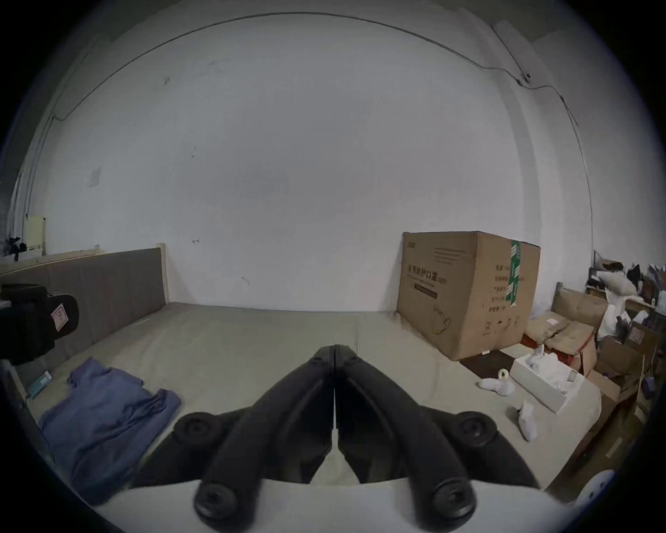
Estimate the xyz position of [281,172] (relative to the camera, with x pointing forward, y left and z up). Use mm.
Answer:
(1004, 291, 532)

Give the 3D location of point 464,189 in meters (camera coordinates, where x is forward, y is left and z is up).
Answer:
(1.106, -0.915, 0.540)

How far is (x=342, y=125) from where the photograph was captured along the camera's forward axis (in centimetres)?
98.6

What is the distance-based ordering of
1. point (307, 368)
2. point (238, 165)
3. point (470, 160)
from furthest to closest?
point (470, 160), point (238, 165), point (307, 368)

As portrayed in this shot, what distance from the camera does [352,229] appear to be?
1.104 metres

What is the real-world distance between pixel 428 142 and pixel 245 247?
4.401 feet

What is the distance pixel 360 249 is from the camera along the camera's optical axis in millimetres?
1127

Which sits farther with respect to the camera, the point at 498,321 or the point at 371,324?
the point at 371,324

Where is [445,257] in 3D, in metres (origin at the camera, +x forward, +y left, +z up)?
(0.748, -0.476, 0.041)

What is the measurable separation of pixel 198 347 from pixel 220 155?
104.1 centimetres

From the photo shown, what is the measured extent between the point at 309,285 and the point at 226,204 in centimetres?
67.8

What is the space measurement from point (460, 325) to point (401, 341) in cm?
27.0

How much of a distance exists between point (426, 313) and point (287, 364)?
0.667 m

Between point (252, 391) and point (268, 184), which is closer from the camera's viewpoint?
point (252, 391)

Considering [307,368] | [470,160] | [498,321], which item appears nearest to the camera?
[307,368]

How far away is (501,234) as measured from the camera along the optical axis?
45.97 inches

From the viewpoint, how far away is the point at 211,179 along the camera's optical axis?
95.6cm

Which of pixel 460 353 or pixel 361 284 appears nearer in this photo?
pixel 460 353

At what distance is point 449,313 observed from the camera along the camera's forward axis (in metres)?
0.694

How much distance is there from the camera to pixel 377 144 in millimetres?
1026

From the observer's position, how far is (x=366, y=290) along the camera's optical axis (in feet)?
3.831

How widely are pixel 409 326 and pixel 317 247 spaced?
0.662 metres

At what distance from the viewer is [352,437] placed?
0.072m
